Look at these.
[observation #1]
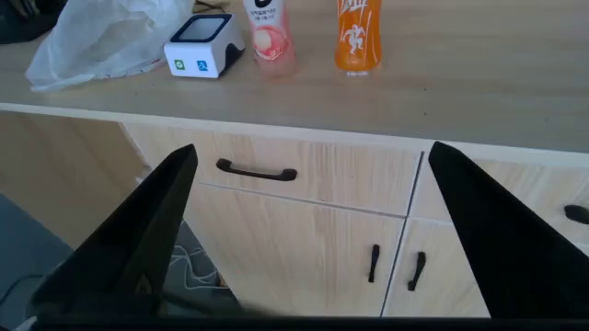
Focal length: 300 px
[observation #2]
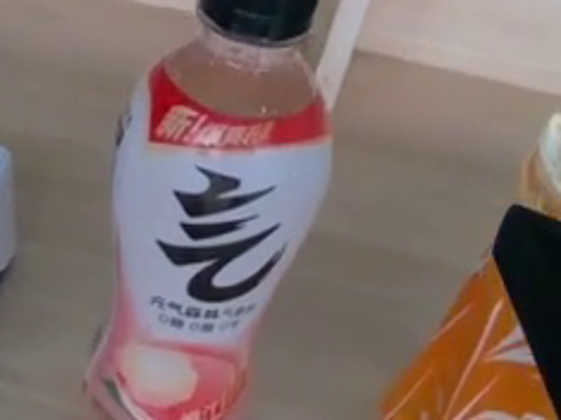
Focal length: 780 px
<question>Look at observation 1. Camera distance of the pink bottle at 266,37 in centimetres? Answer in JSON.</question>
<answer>{"estimate_cm": 42.3}</answer>
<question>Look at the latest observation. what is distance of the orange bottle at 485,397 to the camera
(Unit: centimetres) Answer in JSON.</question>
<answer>{"estimate_cm": 29.1}</answer>
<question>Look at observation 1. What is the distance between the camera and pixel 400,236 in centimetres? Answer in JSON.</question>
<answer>{"estimate_cm": 52.1}</answer>
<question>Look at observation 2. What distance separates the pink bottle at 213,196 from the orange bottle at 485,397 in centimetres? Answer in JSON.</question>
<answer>{"estimate_cm": 13.8}</answer>
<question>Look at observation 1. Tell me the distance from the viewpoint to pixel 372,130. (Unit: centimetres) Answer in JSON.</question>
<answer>{"estimate_cm": 37.3}</answer>
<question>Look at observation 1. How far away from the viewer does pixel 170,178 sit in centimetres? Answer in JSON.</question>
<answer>{"estimate_cm": 9.7}</answer>
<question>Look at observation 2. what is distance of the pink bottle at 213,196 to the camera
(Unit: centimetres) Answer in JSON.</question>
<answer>{"estimate_cm": 21.5}</answer>
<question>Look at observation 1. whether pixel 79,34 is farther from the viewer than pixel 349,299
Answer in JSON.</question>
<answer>{"estimate": false}</answer>
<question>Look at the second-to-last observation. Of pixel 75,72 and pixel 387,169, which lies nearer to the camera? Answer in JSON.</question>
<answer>{"estimate": "pixel 387,169"}</answer>
